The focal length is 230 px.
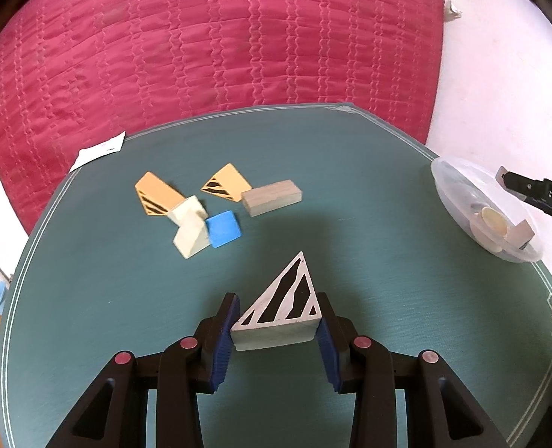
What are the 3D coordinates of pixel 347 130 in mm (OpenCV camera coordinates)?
(146, -195, 434)

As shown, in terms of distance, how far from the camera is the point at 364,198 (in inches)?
10.36

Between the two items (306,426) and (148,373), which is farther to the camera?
(306,426)

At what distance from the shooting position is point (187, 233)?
7.91 inches

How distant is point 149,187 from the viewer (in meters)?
0.23

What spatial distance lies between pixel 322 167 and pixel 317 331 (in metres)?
0.25

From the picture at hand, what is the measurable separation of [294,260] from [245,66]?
0.59m

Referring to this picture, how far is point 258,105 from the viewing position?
1.916ft

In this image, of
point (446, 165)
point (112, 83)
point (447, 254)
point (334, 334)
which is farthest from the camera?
point (112, 83)

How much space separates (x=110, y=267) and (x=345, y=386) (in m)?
0.23

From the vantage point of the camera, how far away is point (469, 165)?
0.30m

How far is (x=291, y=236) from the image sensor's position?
0.22 meters

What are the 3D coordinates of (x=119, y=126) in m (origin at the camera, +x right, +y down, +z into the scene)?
(-0.412, -0.266, 0.473)

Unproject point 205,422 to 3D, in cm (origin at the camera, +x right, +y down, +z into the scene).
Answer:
(-4.5, 12.3, 10.0)

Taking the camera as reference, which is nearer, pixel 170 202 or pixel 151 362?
pixel 151 362

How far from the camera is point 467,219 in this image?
0.630ft

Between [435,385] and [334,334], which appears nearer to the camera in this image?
[435,385]

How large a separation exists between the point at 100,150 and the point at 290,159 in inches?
17.65

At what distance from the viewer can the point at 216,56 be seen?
46.6 cm

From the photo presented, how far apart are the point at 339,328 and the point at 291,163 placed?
0.27 meters

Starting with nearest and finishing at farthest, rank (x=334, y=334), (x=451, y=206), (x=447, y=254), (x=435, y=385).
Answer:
(x=435, y=385), (x=334, y=334), (x=447, y=254), (x=451, y=206)

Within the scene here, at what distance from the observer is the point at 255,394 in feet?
0.38

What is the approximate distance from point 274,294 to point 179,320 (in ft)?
0.32
